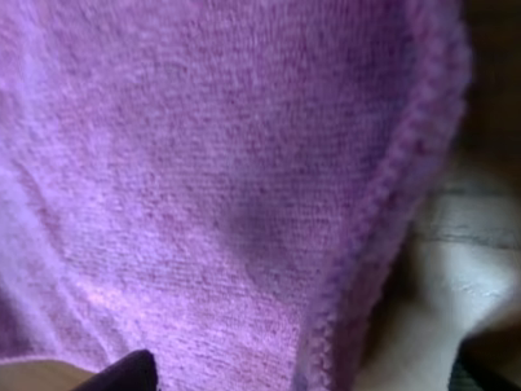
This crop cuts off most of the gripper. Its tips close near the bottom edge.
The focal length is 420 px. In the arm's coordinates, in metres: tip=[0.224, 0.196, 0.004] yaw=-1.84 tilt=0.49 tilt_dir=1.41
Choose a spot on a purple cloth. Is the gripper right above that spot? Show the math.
Purple cloth: at (181, 153)
Where the gripper would land: (312, 370)
Offset right in the picture ≈ -0.044 m
Offset up in the picture ≈ 0.043 m
Picture right, in the arm's axes = (cos(yaw), sin(yaw)) = (cos(-1.84), sin(-1.84)) = (-0.266, -0.964)
Picture up, in the arm's axes = (-sin(yaw), cos(yaw)) = (0.964, -0.266)
Move = offset right · picture right + offset up · picture up = -0.044 · (-0.266, -0.964) + 0.043 · (0.964, -0.266) = (0.053, 0.031) m
Goal = tip + move = (0.224, 0.196) + (0.053, 0.031) = (0.277, 0.227) m
Distance to move = √(0.053² + 0.031²) = 0.061 m
Lined up (within 0.02 m)? 0.061 ≥ 0.02, so no
